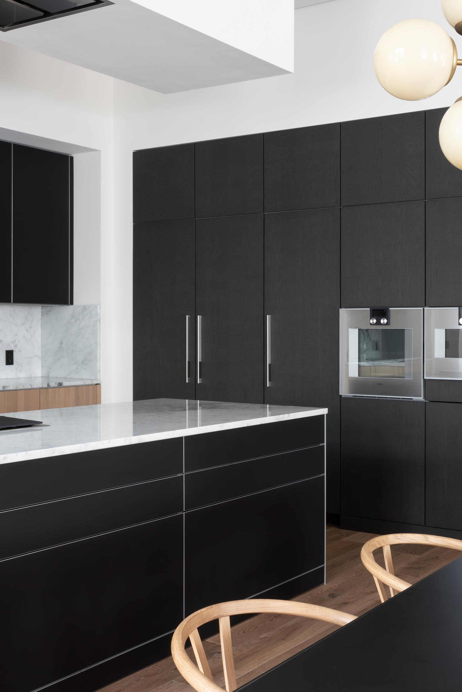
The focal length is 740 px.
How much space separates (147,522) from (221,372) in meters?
2.62

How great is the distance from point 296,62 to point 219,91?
2.08ft

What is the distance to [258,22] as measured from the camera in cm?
365

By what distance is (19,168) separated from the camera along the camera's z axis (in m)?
5.44

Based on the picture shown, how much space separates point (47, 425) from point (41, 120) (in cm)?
314

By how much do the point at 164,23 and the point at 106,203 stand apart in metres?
2.74

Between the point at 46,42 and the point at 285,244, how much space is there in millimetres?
2141

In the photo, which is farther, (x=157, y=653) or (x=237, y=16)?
(x=237, y=16)

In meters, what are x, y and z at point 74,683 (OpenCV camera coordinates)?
(-0.52, 1.12, 2.47)

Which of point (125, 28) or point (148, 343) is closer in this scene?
point (125, 28)

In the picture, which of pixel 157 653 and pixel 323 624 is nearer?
pixel 157 653

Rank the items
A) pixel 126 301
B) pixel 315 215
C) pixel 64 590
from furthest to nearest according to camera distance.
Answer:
pixel 126 301, pixel 315 215, pixel 64 590

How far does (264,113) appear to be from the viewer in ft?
16.9

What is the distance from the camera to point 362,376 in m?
4.77

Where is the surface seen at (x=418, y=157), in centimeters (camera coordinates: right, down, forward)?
(115, -115, 454)

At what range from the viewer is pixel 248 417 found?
3211 mm

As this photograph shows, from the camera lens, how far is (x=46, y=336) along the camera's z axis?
6.16 m

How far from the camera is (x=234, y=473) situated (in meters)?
3.13

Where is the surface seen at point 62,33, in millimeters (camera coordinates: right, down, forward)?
(-755, -1399, 3314)

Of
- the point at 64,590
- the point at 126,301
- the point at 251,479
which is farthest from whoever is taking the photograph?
the point at 126,301

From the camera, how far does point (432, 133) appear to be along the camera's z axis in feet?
14.7

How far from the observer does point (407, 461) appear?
4.60m

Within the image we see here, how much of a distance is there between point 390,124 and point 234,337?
176 centimetres
